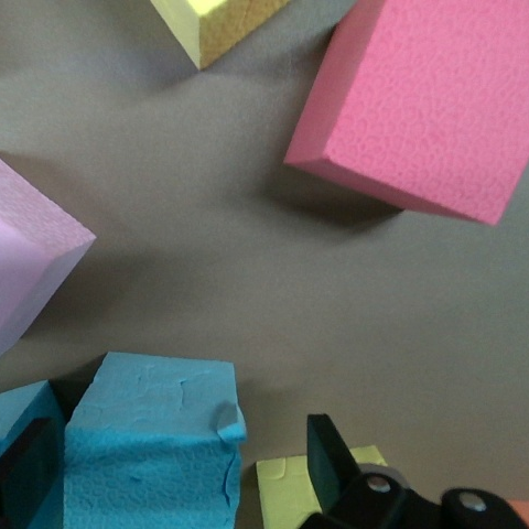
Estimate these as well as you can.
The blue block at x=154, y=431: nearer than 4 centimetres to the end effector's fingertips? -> Yep.
